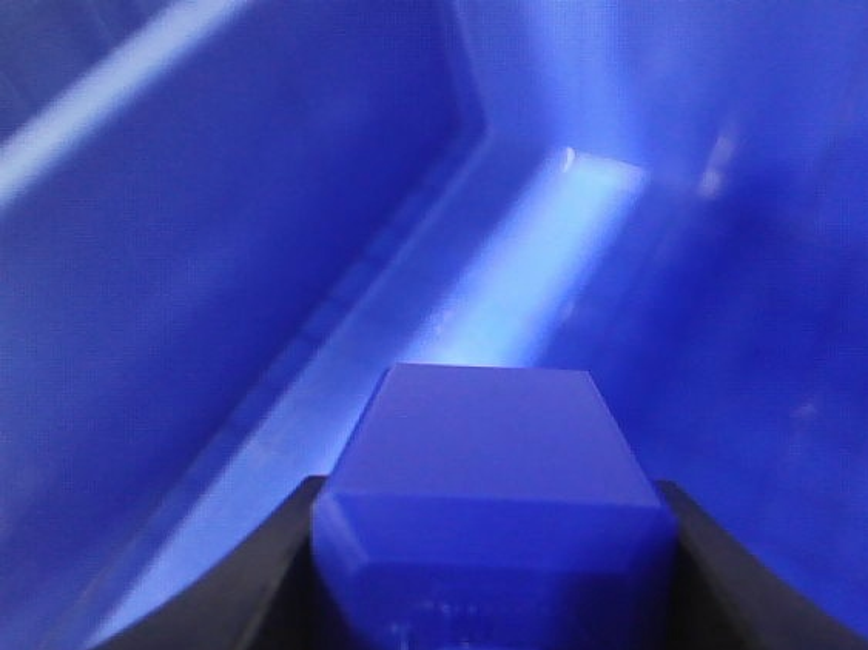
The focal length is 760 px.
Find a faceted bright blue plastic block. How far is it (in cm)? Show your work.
Location: (495, 532)
Edges: (315, 552), (672, 550)
Apparent span = sqrt((672 - 315)^2 + (552 - 550)^2) = 357 px
Actual span: about 4.3 cm
Distance = focal length * actual span / apparent span = 760 * 4.3 / 357 = 9.2 cm
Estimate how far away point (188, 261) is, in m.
0.323
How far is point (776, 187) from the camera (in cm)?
39.9
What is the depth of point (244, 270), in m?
0.355
